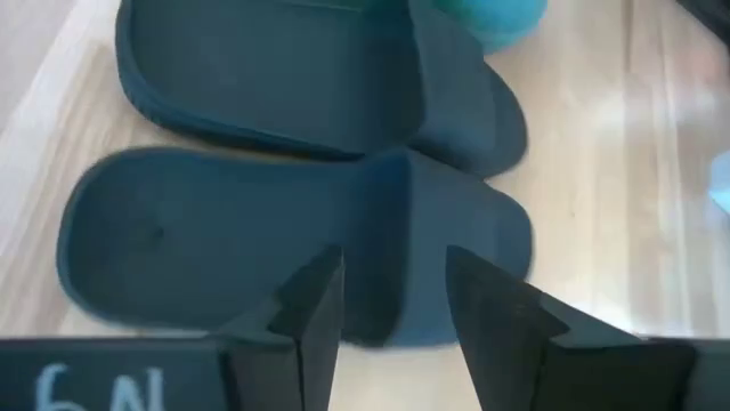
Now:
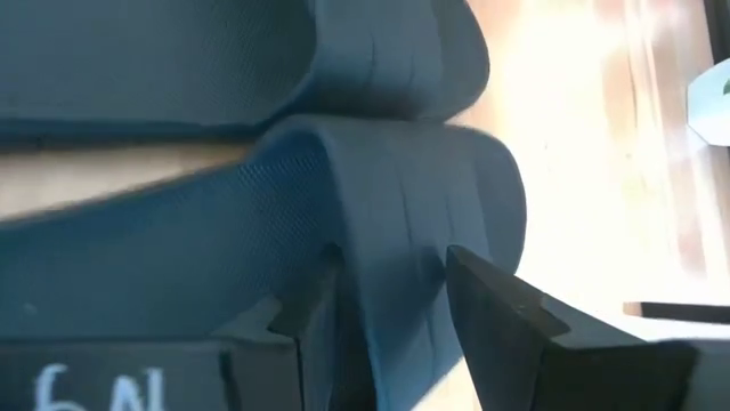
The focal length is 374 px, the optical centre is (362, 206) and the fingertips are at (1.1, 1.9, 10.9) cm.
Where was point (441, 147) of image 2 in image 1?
[479, 197]
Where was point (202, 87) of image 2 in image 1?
[349, 132]
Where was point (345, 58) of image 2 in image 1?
[438, 127]
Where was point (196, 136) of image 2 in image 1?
[339, 160]
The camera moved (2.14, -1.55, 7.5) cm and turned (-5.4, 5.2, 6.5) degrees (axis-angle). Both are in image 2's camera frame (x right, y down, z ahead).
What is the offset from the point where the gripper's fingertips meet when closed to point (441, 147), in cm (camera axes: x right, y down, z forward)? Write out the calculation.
Match in image 1: (479, 197)
Lens distortion: small
Corrected for the turn = (479, 197) rotated by (5.4, -5.2, -6.5) degrees = (440, 151)
Parallax in y = 151 − 147 = 4 px, too small to triangulate
Depth by eye ≈ 12.8 cm
Right of the camera = (x − centre x) × depth ÷ focal length = (441 − 362) × 12.8 ÷ 374 = 2.7 cm
Down from the camera = (y − centre y) × depth ÷ focal length = (147 − 206) × 12.8 ÷ 374 = -2.0 cm
Offset = (right, down, depth) − fingertips = (2.7, -2.0, 12.8) − (1.1, 1.9, 10.9) = (1.6, -3.9, 1.9) cm
Between the fingers? no
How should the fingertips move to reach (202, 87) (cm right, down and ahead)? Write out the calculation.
Match in image 1: (349, 132)
Lens distortion: small
Corrected for the turn = (349, 132) rotated by (5.4, -5.2, -6.5) degrees = (304, 98)
Parallax in x = 304 − 202 = 102 px
Pixels from centre = 304 − 362 = -58 px
Depth = (focal length × move right − pixels from centre × move ahead) ÷ parallax = (374 × 2.14 − (-58) × 7.5) ÷ 102 = (800.36 − (-435)) ÷ 102 = 1235.36 ÷ 102 = 12.1 cm
Right of the camera = (x − centre x) × depth ÷ focal length = (202 − 362) × 12.1 ÷ 374 = -5.2 cm
Down from the camera = (y − centre y) × depth ÷ focal length = (87 − 206) × 12.1 ÷ 374 = -3.8 cm
Offset = (right, down, depth) − fingertips = (-5.2, -3.8, 12.1) − (1.1, 1.9, 10.9) = (-6.3, -5.7, 1.2) cm
Between the fingers? no
